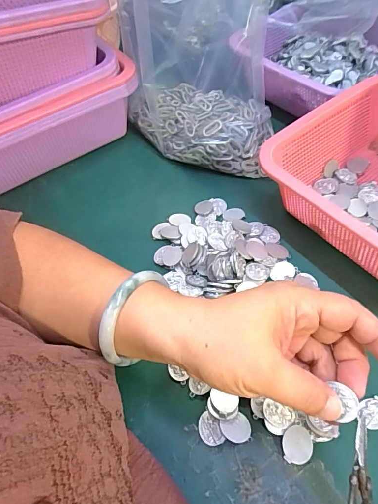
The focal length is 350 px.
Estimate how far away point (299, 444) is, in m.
0.26
